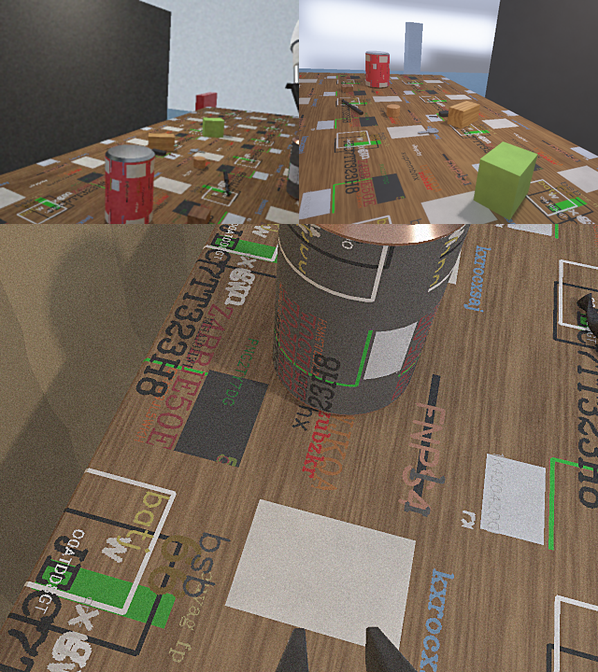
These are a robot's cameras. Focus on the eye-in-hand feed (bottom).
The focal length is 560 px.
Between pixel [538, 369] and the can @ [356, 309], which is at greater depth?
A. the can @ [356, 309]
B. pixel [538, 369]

B. pixel [538, 369]

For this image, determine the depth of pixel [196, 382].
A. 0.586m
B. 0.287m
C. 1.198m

B. 0.287m

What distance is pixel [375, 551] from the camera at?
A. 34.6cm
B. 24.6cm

B. 24.6cm

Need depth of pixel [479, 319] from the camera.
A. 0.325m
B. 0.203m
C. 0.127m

A. 0.325m

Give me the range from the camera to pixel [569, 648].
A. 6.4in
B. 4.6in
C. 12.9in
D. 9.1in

D. 9.1in

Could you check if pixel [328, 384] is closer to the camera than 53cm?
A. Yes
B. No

A. Yes

